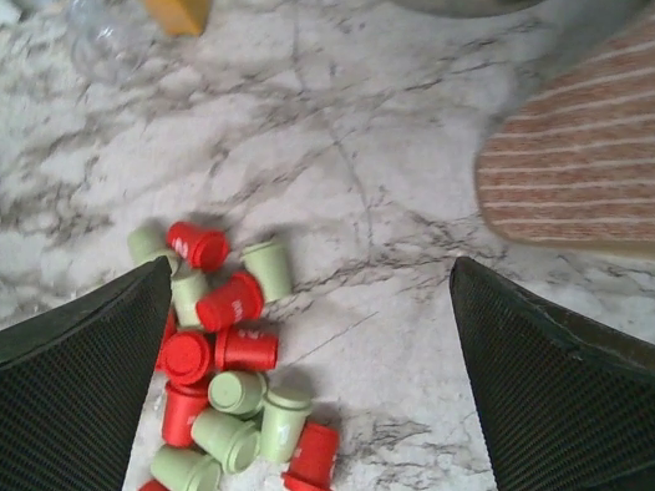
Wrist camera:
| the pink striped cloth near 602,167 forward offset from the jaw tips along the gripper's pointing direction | 0.135 meters |
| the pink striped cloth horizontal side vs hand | right |
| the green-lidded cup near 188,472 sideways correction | left by 0.082 meters |
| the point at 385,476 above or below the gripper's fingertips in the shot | below |
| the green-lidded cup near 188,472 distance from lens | 0.329 meters |
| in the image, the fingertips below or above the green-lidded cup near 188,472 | above |
